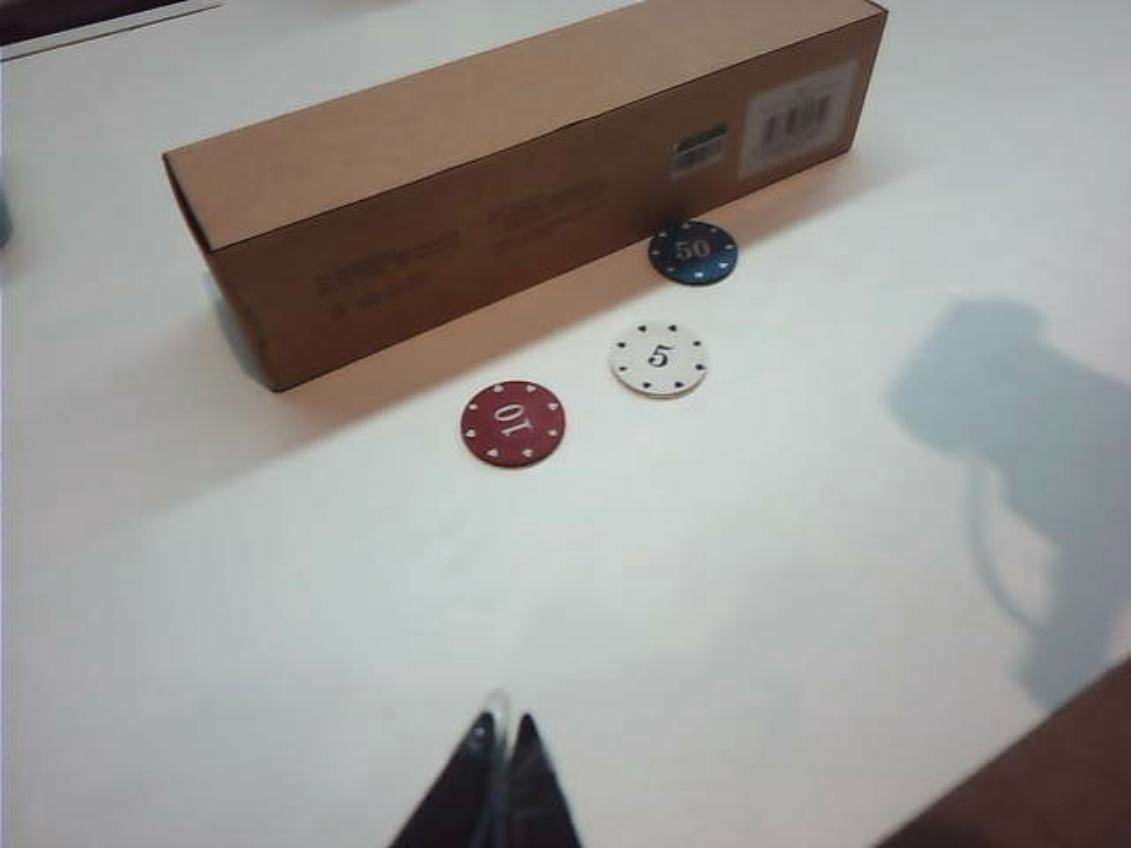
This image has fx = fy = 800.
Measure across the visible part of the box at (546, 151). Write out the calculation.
Physical size ≈ 8.9 cm
Opposite edges: (511, 45), (583, 261)
Size in pixels = √((583 − 511)² + (261 − 45)²) = 228 px
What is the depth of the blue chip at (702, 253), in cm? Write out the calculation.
Physical size ≈ 3.8 cm
Opposite edges: (649, 253), (737, 253)
Size in pixels = 737 − 649 = 88 px
Depth = focal length × physical size / size in pixels = 800 × 3.8 / 88 = 34.5 cm
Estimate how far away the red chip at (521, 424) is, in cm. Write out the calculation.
Physical size ≈ 3.7 cm
Opposite edges: (462, 424), (564, 424)
Size in pixels = 564 − 462 = 102 px
Depth = focal length × physical size / size in pixels = 800 × 3.7 / 102 = 29.0 cm
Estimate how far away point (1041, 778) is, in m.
0.219
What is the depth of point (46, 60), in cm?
44.7
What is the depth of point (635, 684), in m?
0.234
